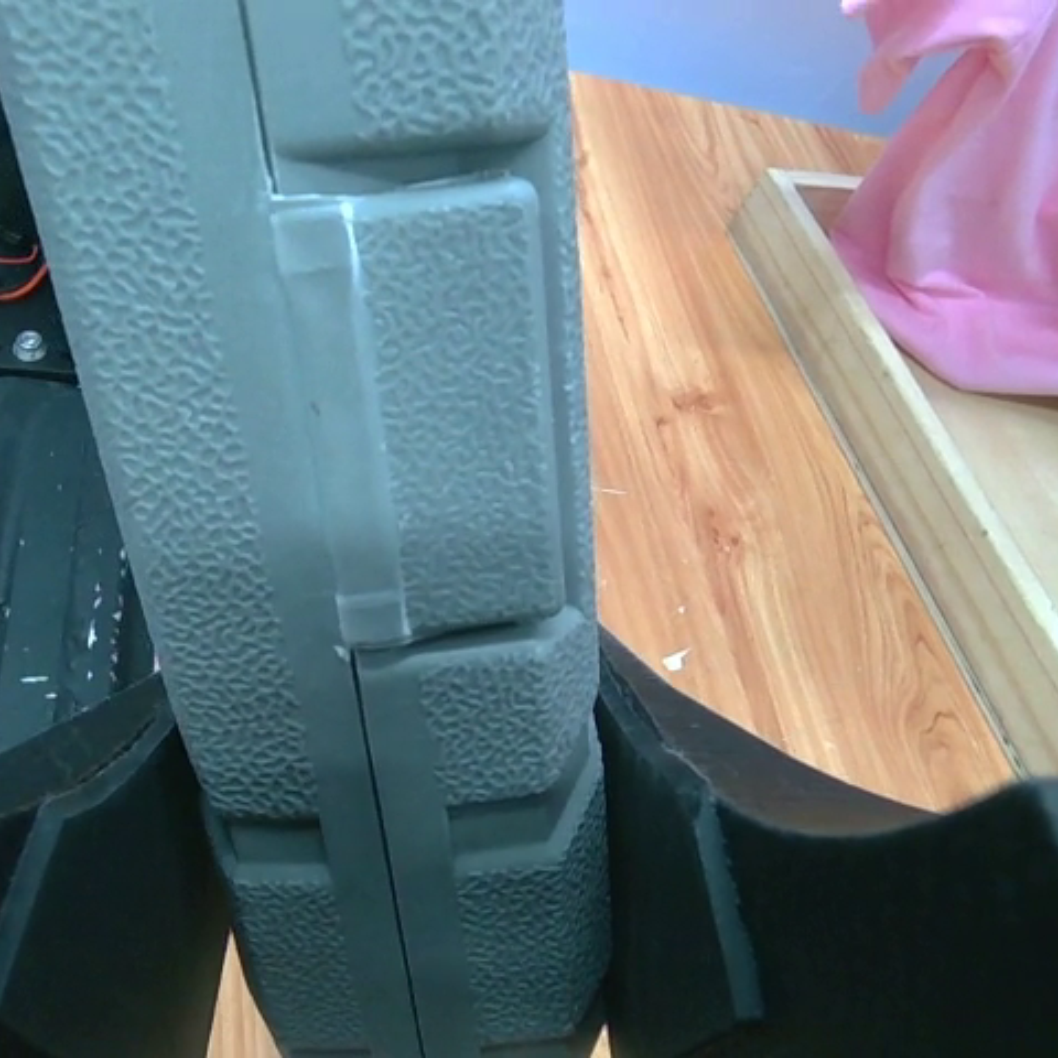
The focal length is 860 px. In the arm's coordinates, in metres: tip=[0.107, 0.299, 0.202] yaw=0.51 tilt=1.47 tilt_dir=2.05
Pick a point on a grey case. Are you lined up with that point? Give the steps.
Grey case: pixel (307, 199)
Where the gripper would land if lowered straight down: (275, 867)
Offset right in the image ≈ -0.032 m (measured parallel to the ground, though from here the point appears right of the landing spot)
Offset up in the image ≈ -0.008 m (measured parallel to the ground, though from here the point appears above the landing spot)
Image right, in the arm's axes = (cos(yaw), sin(yaw)) = (cos(0.51), sin(0.51)) = (0.873, 0.488)
Image up, in the arm's axes = (-sin(yaw), cos(yaw)) = (-0.488, 0.873)
Move = offset right × image right + offset up × image up = -0.032 × (0.873, 0.488) + (-0.008) × (-0.488, 0.873) = (-0.024, -0.023) m
Goal = tip + move = (0.107, 0.299) + (-0.024, -0.023) = (0.083, 0.276) m
Distance to move = √((-0.024)² + (-0.023)²) = 0.033 m
Lined up (within 0.02 m)? 0.033 ≥ 0.02, so no
